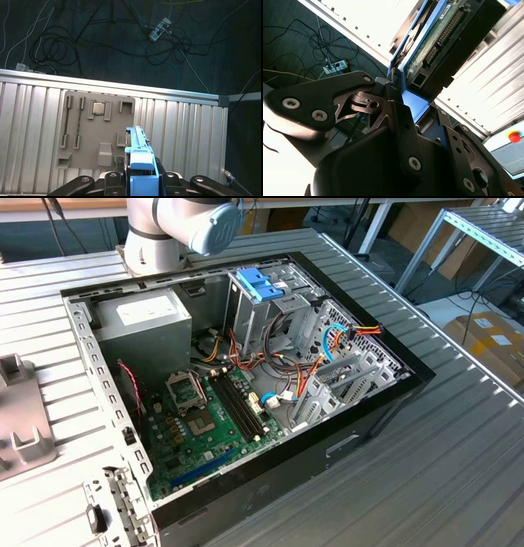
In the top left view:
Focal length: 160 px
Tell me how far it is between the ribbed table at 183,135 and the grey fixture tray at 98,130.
Around 26.6 cm

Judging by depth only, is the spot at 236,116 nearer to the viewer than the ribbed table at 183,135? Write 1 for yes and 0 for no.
0

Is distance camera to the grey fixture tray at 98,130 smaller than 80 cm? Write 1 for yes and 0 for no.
1

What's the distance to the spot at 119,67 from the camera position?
Around 134.3 cm

